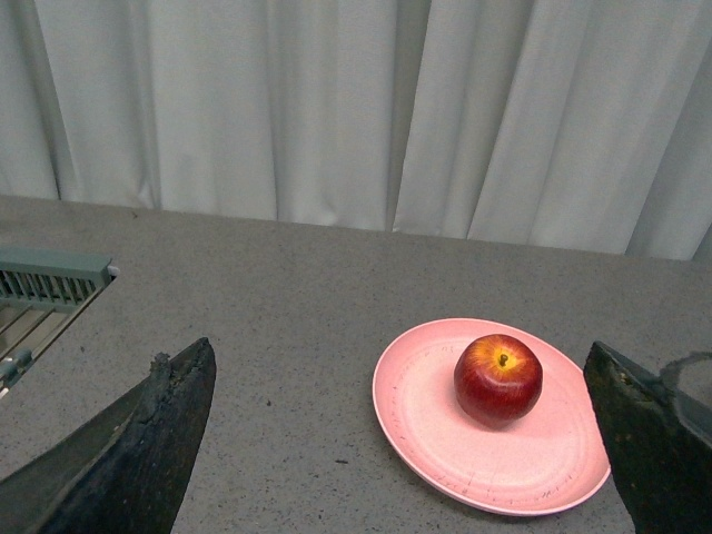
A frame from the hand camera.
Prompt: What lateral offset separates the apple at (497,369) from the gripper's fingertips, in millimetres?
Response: 117mm to the right to line up with the apple at (497,369).

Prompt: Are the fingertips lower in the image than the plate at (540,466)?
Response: No.

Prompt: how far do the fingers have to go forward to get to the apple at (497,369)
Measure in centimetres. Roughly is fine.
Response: The apple at (497,369): 22cm.

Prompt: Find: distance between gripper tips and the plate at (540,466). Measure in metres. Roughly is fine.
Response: About 0.36m from the plate at (540,466).

